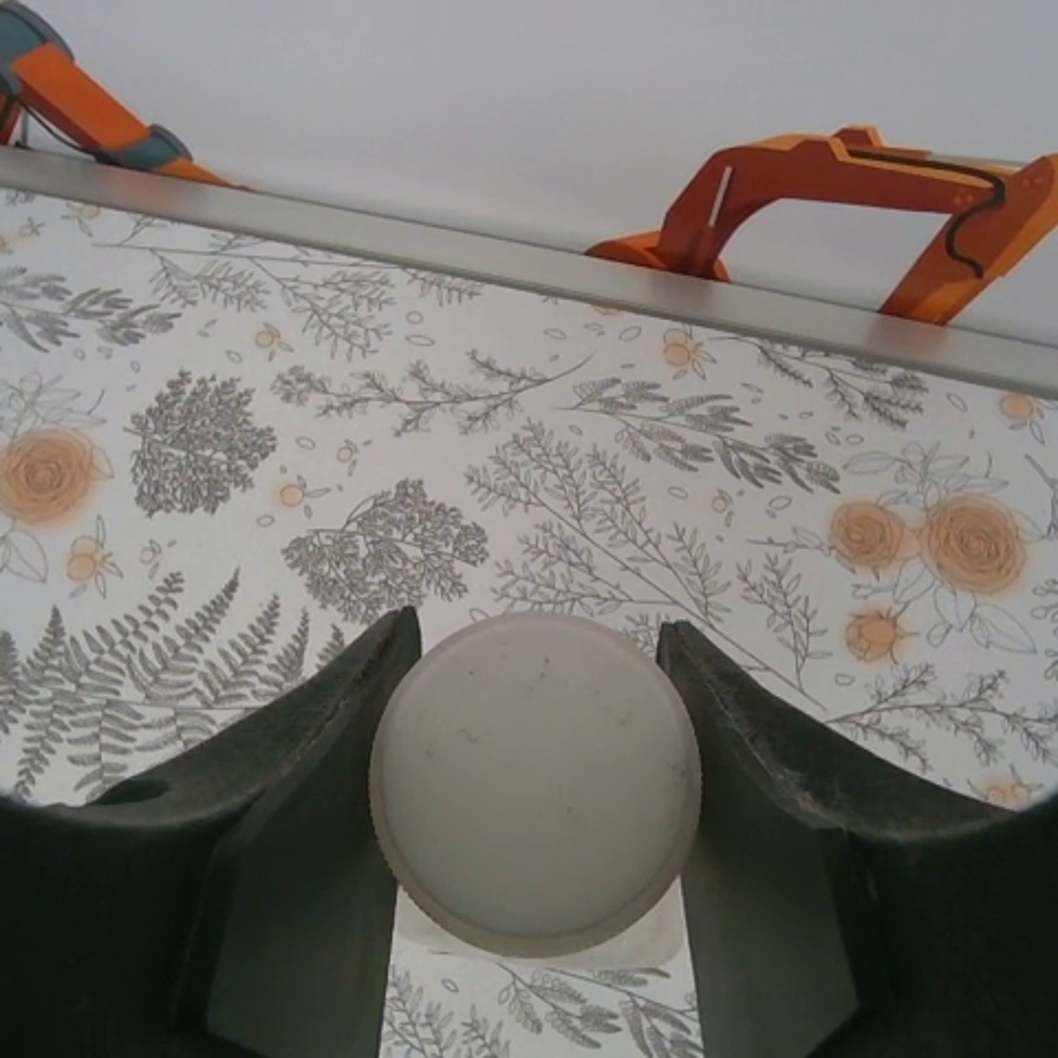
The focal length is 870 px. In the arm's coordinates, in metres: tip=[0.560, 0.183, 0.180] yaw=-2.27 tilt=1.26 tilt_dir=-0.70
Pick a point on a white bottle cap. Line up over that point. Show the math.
White bottle cap: at (534, 779)
Spot straight below the gripper: (546, 764)
Offset right in the picture ≈ 0.000 m
Offset up in the picture ≈ -0.028 m
Picture right, in the arm's axes = (cos(yaw), sin(yaw)) = (cos(-2.27), sin(-2.27)) = (-0.644, -0.765)
Picture up, in the arm's axes = (-sin(yaw), cos(yaw)) = (0.765, -0.644)
Move = offset right × picture right + offset up × picture up = 0.000 × (-0.644, -0.765) + (-0.028) × (0.765, -0.644) = (-0.021, 0.018) m
Target = tip + move = (0.560, 0.183) + (-0.021, 0.018) = (0.539, 0.201) m
Length of the move = √((-0.021)² + 0.018²) = 0.028 m
Lined up before the move (within 0.02 m)? 0.028 ≥ 0.02, so no
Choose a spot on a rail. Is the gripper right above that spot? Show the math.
Rail: at (501, 258)
Spot straight below the gripper: (546, 764)
Offset right in the picture ≈ -0.022 m
Offset up in the picture ≈ 0.218 m
Picture right, in the arm's axes = (cos(yaw), sin(yaw)) = (cos(-2.27), sin(-2.27)) = (-0.644, -0.765)
Picture up, in the arm's axes = (-sin(yaw), cos(yaw)) = (0.765, -0.644)
Move = offset right × picture right + offset up × picture up = -0.022 × (-0.644, -0.765) + 0.218 × (0.765, -0.644) = (0.181, -0.124) m
Target = tip + move = (0.560, 0.183) + (0.181, -0.124) = (0.741, 0.059) m
Length of the move = √(0.181² + (-0.124)²) = 0.219 m
Lined up (within 0.02 m)? 0.219 ≥ 0.02, so no
